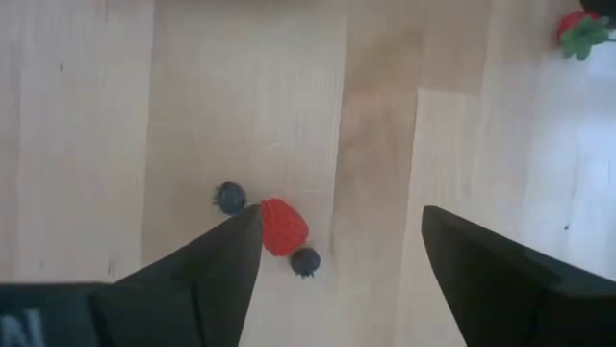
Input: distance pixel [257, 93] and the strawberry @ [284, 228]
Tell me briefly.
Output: Looks like 2.6 inches.
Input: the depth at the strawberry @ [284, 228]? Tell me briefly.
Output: That's 5.8 inches.
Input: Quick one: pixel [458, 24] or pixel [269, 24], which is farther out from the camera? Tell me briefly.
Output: Pixel [458, 24] sits farther back.
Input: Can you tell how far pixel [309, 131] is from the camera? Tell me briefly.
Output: Looks like 6.4 inches.
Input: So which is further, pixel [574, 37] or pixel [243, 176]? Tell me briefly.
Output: It's pixel [574, 37].
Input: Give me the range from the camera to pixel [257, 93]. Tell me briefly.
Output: It's roughly 6.0 inches from the lens.
